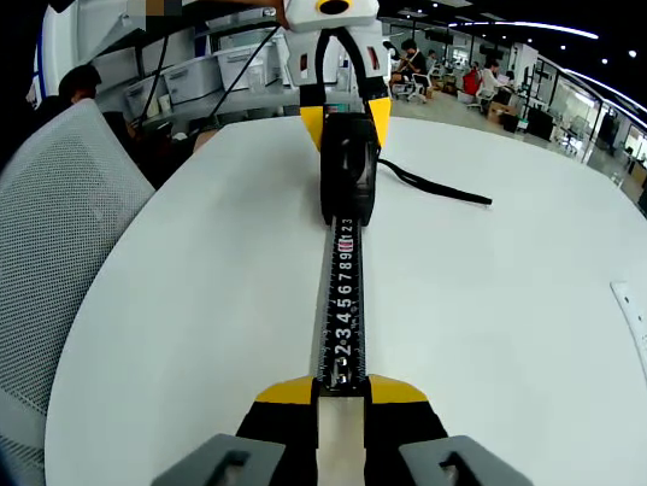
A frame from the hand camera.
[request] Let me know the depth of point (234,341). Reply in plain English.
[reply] Point (234,341) is at a depth of 15 cm.
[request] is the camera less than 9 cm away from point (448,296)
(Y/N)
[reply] N.
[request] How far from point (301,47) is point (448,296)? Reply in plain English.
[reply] Measured in 3D, the distance from point (448,296) to point (301,47) is 25 cm.
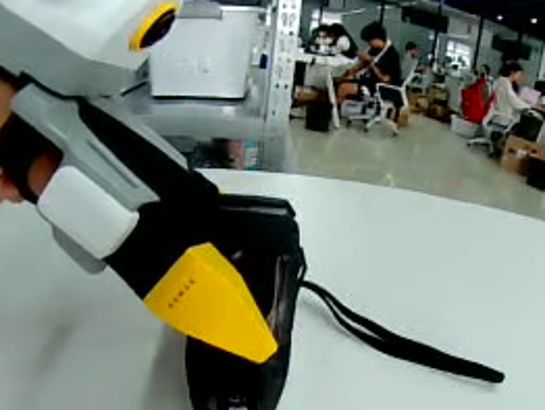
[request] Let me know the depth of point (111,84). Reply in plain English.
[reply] Point (111,84) is at a depth of 19 cm.
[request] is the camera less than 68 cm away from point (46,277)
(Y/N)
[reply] Y.
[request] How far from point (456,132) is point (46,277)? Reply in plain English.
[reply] Measured in 3D, the distance from point (46,277) to point (456,132) is 529 cm.
